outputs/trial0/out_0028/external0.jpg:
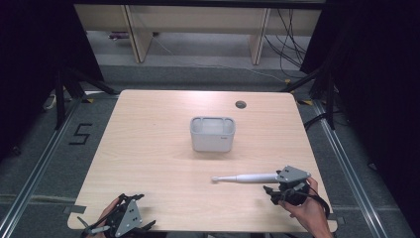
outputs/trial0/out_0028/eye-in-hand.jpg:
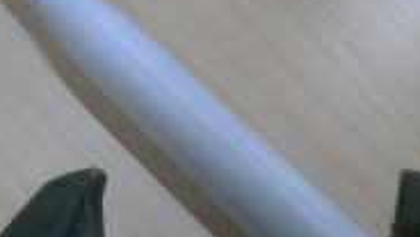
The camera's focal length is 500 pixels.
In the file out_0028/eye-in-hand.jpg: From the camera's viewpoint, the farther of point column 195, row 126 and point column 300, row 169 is point column 300, row 169.
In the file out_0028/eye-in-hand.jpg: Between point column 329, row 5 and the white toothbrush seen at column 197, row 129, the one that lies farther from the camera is point column 329, row 5.
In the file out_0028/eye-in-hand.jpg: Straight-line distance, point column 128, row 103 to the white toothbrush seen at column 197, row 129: 0.025 meters.
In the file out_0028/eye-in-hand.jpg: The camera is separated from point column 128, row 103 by 0.165 meters.
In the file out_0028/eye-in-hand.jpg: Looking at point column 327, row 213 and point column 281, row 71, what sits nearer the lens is point column 327, row 213.
